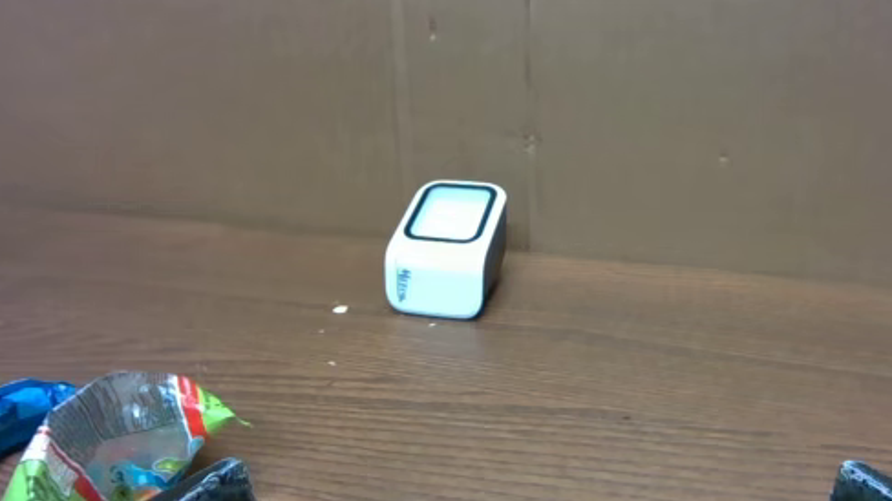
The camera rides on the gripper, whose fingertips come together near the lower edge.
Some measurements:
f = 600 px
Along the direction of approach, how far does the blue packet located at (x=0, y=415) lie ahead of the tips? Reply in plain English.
The approach-axis offset between the TCP and the blue packet located at (x=0, y=415) is 21.1 centimetres.
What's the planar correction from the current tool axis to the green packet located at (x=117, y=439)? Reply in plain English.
The alignment correction needed for the green packet located at (x=117, y=439) in the gripper's frame is 22.1 centimetres left and 13.5 centimetres down.
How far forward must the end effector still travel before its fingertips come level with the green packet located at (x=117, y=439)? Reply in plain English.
The green packet located at (x=117, y=439) lies ahead of the gripper tips, along the gripper axis, by 17.1 centimetres.
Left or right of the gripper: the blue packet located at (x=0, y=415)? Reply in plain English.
Relative to the end effector, the blue packet located at (x=0, y=415) falls on the left.
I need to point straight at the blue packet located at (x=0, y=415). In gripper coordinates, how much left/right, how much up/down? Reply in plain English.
The sideways and vertical offset from the gripper's axis to the blue packet located at (x=0, y=415) is 32.3 centimetres left and 15.1 centimetres down.
